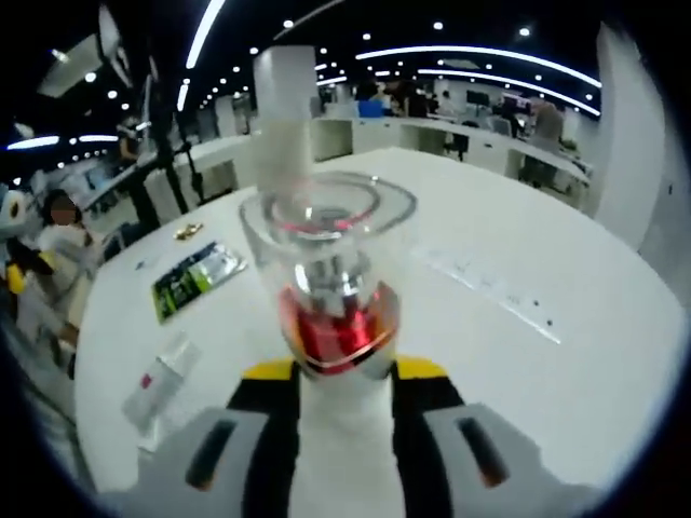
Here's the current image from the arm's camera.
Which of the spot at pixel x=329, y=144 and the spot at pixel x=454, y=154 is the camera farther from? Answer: spot at pixel x=329, y=144
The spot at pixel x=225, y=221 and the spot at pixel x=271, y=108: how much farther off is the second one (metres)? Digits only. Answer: 3.2
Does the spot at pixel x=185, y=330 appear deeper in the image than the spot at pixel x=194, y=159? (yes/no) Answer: No.
